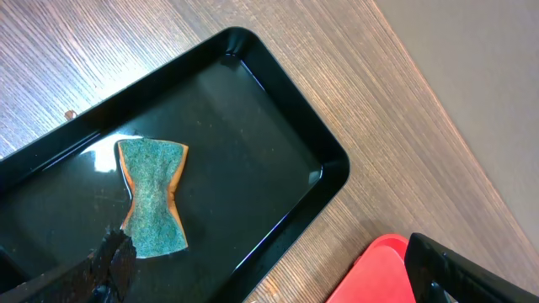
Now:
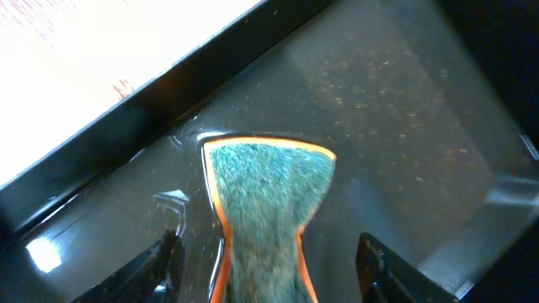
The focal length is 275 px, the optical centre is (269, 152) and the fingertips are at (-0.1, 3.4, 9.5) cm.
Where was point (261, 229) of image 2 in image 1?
[144, 177]
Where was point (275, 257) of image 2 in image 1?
[152, 190]
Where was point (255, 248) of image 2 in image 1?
[141, 186]
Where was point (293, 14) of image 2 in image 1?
[167, 80]
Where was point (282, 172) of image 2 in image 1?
[157, 152]
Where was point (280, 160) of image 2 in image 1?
[156, 146]
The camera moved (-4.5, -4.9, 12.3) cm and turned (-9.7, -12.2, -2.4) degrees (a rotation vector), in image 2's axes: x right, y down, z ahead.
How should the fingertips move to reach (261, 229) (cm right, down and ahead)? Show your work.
Same point in image 1: (144, 177)
Lens distortion: small
Without the rotation = (144, 177) rotated by (9.7, 12.2, 2.4) degrees = (209, 126)
Parallax in y = 126 - 229 = -103 px
Pixels from centre = 126 - 152 = -26 px
Depth = (focal length × move down - pixels from centre × move ahead) / parallax = (275 × (-4.9) - (-26) × 12.3) / (-103) = (-1347.5 - (-319.8)) / (-103) = -1027.7 / (-103) = 10.0 cm
Right of the camera = (x - centre x) × depth / focal length = (261 - 269) × 10.0 / 275 = -0.3 cm
Down from the camera = (y - centre y) × depth / focal length = (229 - 152) × 10.0 / 275 = 2.8 cm
From the fingertips = (right, down, depth) - fingertips = (-0.3, 2.8, 10.0) - (-0.1, 3.4, 9.5) = (-0.2, -0.6, 0.5) cm
Between the fingers? maybe
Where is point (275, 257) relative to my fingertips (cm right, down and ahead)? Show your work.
Same point in image 1: (152, 190)
Lens distortion: small
Without the rotation = (152, 190) rotated by (9.7, 12.2, 2.4) degrees = (217, 139)
Parallax in y = 139 - 257 = -118 px
Pixels from centre = 139 - 152 = -13 px
Depth = (focal length × move down - pixels from centre × move ahead) / parallax = (275 × (-4.9) - (-13) × 12.3) / (-118) = (-1347.5 - (-159.9)) / (-118) = -1187.6 / (-118) = 10.1 cm
Right of the camera = (x - centre x) × depth / focal length = (275 - 269) × 10.1 / 275 = 0.2 cm
Down from the camera = (y - centre y) × depth / focal length = (257 - 152) × 10.1 / 275 = 3.9 cm
From the fingertips = (right, down, depth) - fingertips = (0.2, 3.9, 10.1) - (-0.1, 3.4, 9.5) = (0.3, 0.5, 0.6) cm
Between the fingers? yes
